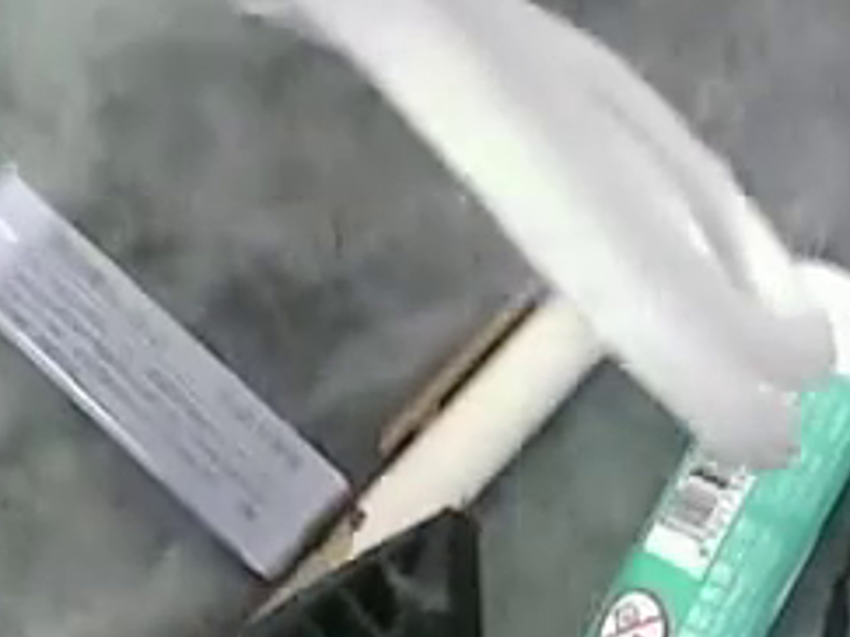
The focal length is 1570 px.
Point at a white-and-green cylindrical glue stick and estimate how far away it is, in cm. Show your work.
Location: (690, 589)
Endpoints: (636, 544), (778, 619)
Apparent span = √((778 - 636)² + (619 - 544)²) = 161 px
Actual span ≈ 1.9 cm
Depth = focal length · actual span / apparent span = 1570 · 1.9 / 161 = 18.5 cm
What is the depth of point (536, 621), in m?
0.203
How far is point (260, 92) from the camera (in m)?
0.219
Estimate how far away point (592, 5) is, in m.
0.222
